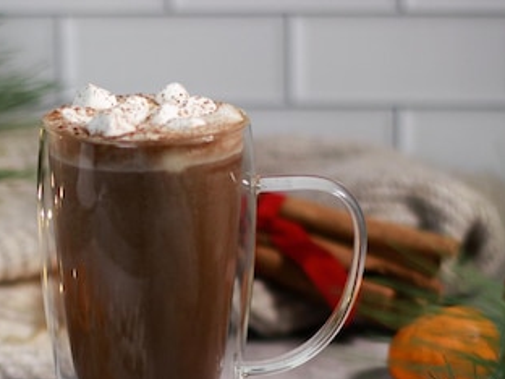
Can you tell me which is farther away, the red ribbon @ [301, 250] or the double-walled glass mug @ [161, 287]?
Answer:
The red ribbon.
What's the camera's distance to the cinnamon stick @ [376, 234]?
Answer:
90.8 centimetres.
What depth would a depth sensor at the camera report for point [466, 211]?
Answer:
93.4 centimetres.
distance camera point [321, 107]
Answer:
107.7 centimetres.
what is distance between the red ribbon @ [301, 250] and the double-walled glass mug @ [161, 287]
Answer:
18.9 centimetres.
Straight-line distance, the cinnamon stick @ [376, 234] to point [466, 211]?
Answer:
5.4 centimetres.
